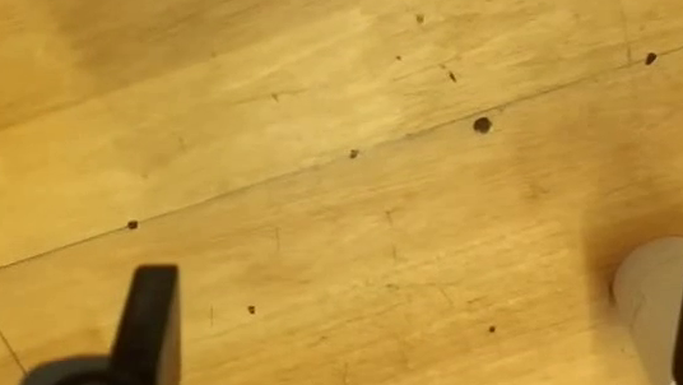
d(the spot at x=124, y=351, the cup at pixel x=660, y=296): 44cm
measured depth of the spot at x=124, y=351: 13cm
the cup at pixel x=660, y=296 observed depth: 51cm
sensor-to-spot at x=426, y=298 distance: 55cm
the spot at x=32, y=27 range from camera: 46cm
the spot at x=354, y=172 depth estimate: 51cm
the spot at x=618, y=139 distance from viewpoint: 51cm
